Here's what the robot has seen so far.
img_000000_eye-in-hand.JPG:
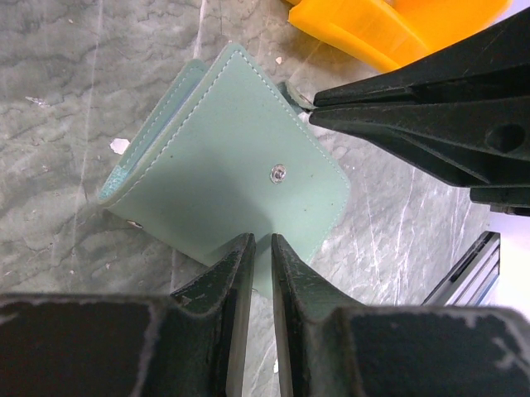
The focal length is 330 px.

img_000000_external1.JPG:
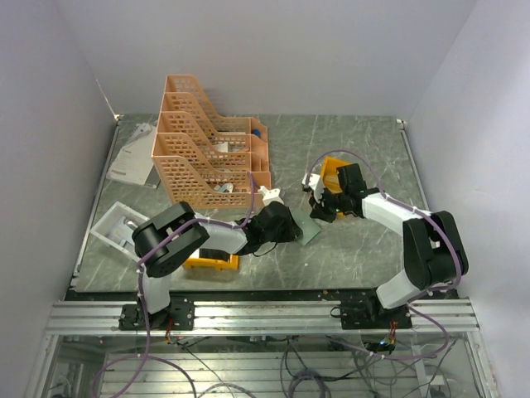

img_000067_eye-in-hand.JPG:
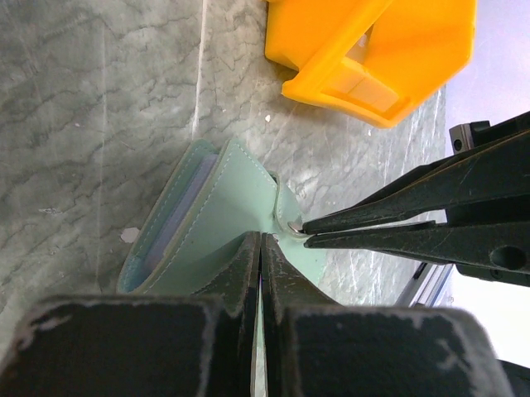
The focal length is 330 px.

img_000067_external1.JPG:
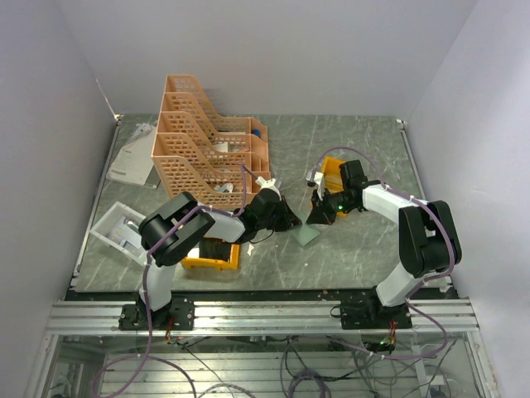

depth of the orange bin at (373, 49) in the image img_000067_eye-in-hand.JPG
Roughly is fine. 9 inches
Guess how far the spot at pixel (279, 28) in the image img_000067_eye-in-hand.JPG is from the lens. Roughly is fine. 6 inches
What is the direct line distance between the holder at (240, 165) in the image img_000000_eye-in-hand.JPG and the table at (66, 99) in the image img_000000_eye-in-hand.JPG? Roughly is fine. 3 inches
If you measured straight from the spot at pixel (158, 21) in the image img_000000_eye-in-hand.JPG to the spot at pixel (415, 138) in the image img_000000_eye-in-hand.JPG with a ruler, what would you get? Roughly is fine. 4 inches
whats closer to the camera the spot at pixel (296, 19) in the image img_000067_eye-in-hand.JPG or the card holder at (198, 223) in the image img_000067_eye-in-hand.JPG The card holder at (198, 223) in the image img_000067_eye-in-hand.JPG
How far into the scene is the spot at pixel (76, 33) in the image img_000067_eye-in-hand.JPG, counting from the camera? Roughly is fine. 4 inches
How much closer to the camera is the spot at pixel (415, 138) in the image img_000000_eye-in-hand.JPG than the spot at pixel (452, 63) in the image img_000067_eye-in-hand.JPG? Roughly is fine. 3 inches
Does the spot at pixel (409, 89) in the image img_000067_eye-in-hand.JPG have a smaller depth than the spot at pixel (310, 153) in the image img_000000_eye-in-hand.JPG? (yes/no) No
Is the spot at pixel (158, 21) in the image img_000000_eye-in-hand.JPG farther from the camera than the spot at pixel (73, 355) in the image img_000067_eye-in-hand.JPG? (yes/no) Yes
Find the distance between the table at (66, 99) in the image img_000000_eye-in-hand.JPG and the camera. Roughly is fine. 4 inches
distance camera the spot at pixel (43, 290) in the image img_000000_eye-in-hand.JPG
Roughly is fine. 5 inches
